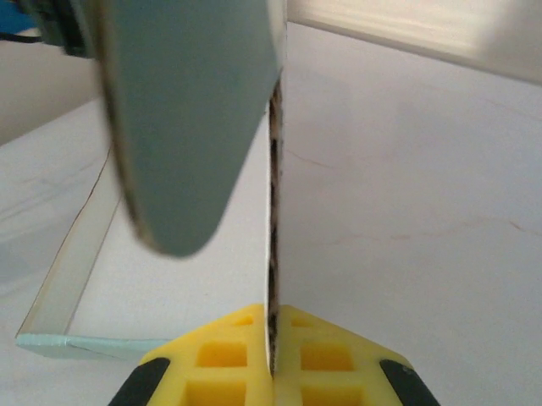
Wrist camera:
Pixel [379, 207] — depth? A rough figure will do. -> 34 cm
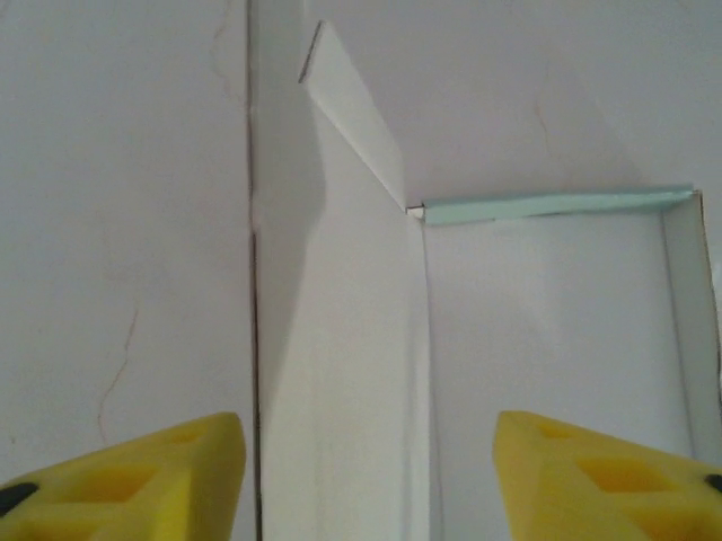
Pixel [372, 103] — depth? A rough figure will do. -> 27 cm
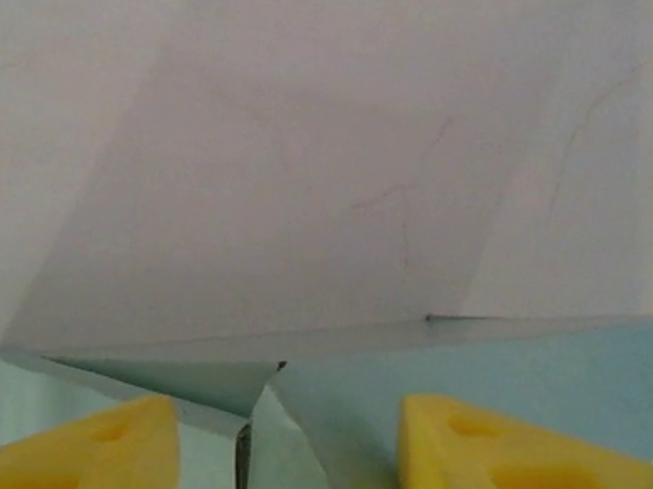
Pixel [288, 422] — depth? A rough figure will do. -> 10 cm
